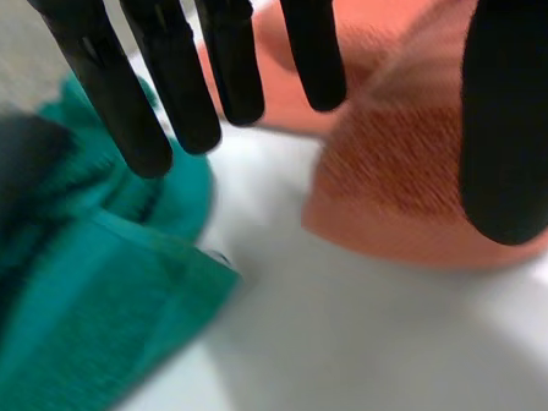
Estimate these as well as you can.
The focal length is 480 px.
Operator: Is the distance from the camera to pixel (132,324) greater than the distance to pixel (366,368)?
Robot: Yes
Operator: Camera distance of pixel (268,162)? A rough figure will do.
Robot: ~9 inches
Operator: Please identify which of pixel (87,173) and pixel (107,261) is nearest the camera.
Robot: Pixel (107,261)
